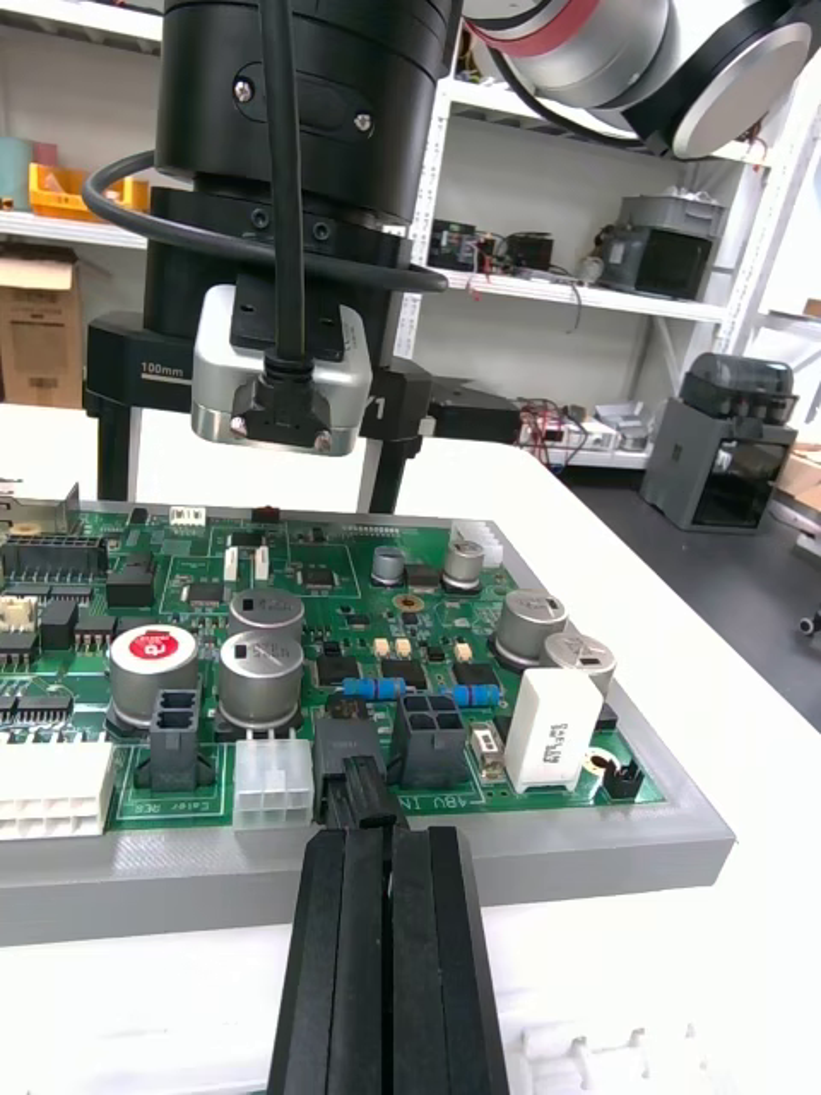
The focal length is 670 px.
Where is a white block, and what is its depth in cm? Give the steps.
Position in the image: (549, 731)
Opposite edges: (538, 787), (567, 669)
Apparent span = √((567 - 538)² + (787 - 669)²) = 122 px
Physical span ≈ 2.6 cm
Depth = focal length · physical span / apparent span = 670 · 2.6 / 122 = 14.3 cm
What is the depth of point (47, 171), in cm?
212.9
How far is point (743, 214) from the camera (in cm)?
261.5
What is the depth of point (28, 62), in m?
2.225
